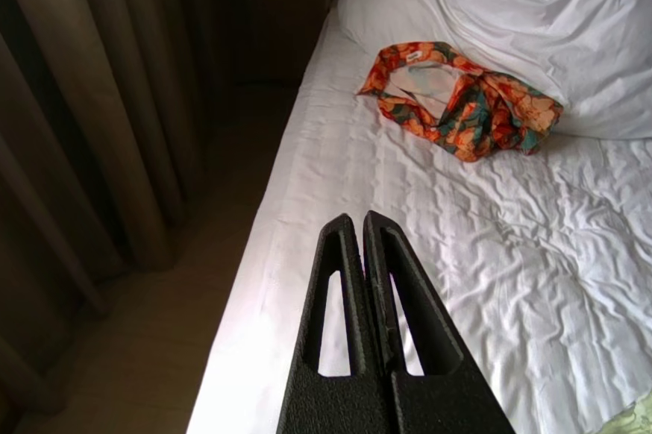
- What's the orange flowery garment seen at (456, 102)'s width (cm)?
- 19.5 cm.
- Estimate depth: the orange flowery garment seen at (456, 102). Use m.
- 1.033 m.
